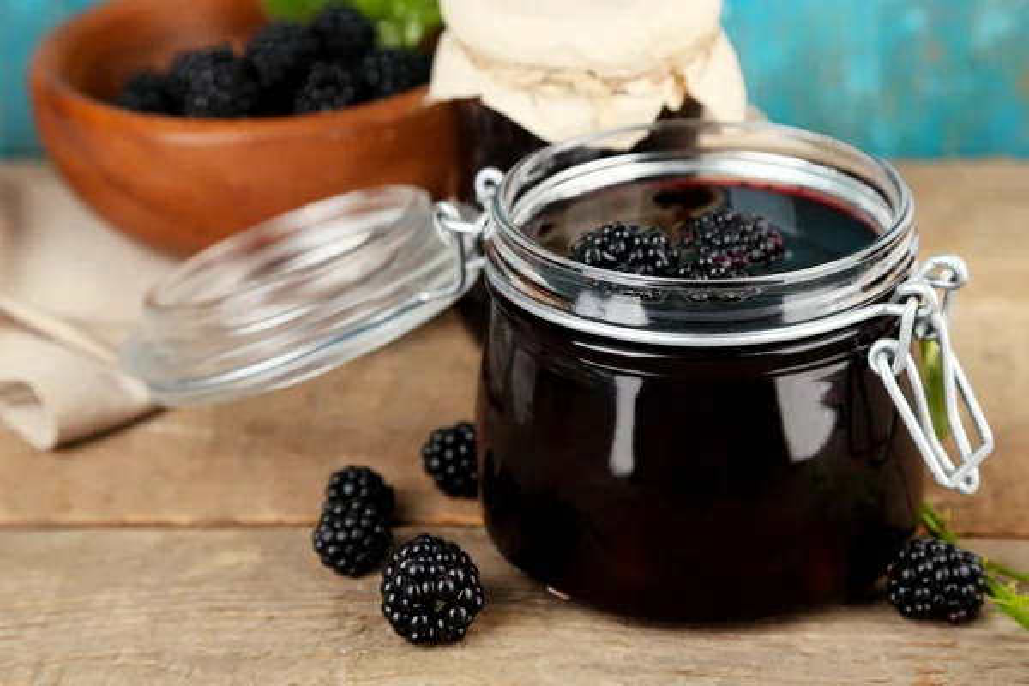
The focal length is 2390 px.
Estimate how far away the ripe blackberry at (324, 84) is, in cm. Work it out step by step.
Opposite edges: (295, 95), (364, 95)
Actual span ≈ 1.9 cm
Span in the image = 364 - 295 = 69 px
Depth = focal length × actual span / span in the image = 2390 × 1.9 / 69 = 65.8 cm
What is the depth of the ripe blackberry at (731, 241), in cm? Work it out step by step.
Opposite edges: (678, 228), (785, 246)
Actual span ≈ 2.3 cm
Span in the image = √((785 - 678)² + (246 - 228)²) = 109 px
Depth = focal length × actual span / span in the image = 2390 × 2.3 / 109 = 50.4 cm
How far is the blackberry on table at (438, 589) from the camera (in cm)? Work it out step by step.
Opposite edges: (427, 533), (427, 644)
Actual span ≈ 2.4 cm
Span in the image = 644 - 533 = 111 px
Depth = focal length × actual span / span in the image = 2390 × 2.4 / 111 = 51.7 cm
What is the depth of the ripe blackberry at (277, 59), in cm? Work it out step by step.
Opposite edges: (244, 54), (318, 54)
Actual span ≈ 2.1 cm
Span in the image = 318 - 244 = 74 px
Depth = focal length × actual span / span in the image = 2390 × 2.1 / 74 = 67.8 cm
